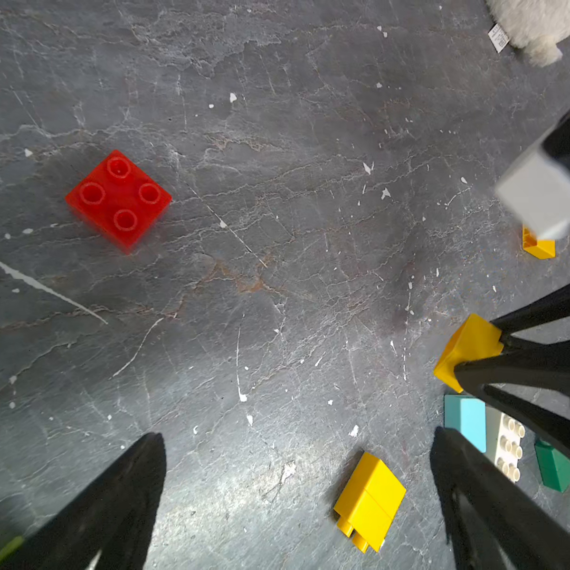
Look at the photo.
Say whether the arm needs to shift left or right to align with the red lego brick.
left
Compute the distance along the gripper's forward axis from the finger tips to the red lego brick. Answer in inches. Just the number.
3
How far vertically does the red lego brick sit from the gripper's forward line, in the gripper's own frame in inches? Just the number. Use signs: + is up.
2
